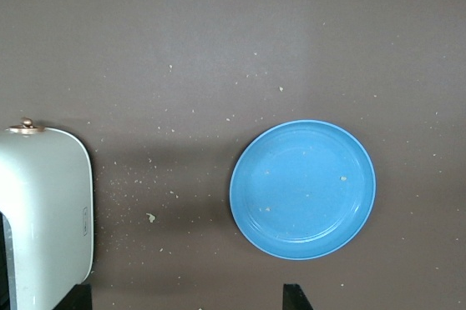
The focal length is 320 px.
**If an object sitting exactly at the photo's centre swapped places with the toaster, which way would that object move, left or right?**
left

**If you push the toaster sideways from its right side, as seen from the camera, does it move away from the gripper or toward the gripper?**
away from the gripper

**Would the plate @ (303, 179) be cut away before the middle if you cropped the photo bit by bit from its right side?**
yes

